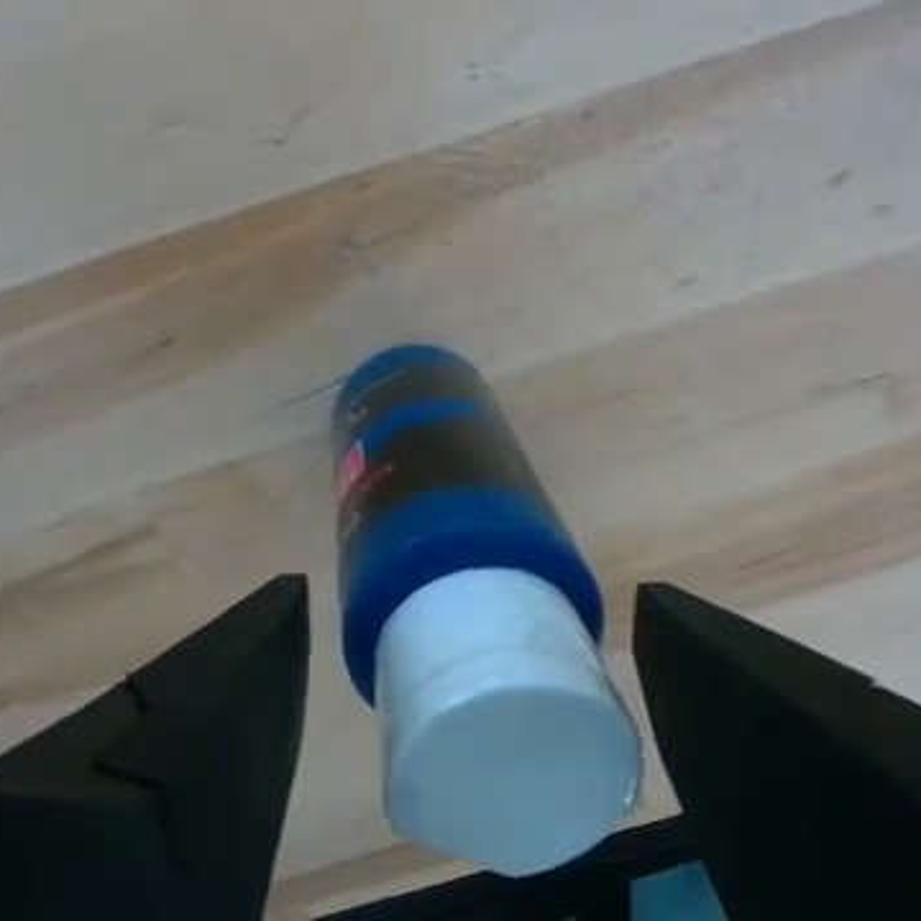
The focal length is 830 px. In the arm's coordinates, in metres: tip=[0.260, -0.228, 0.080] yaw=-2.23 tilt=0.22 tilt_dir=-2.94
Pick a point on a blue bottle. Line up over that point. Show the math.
Blue bottle: at (448, 548)
Going straight down, the gripper lands at: (475, 611)
Gap right in the picture ≈ -0.005 m
Gap up in the picture ≈ 0.013 m
Picture right, in the arm's axes = (cos(yaw), sin(yaw)) = (cos(-2.23), sin(-2.23)) = (-0.612, -0.790)
Picture up, in the arm's axes = (-sin(yaw), cos(yaw)) = (0.790, -0.612)
Move = gap right × picture right + gap up × picture up = -0.005 × (-0.612, -0.790) + 0.013 × (0.790, -0.612) = (0.013, -0.004) m
Target = tip + move = (0.260, -0.228) + (0.013, -0.004) = (0.273, -0.232) m
Length of the move = √(0.013² + (-0.004)²) = 0.014 m
Lined up before the move (within 0.02 m)? 0.014 < 0.02, so yes
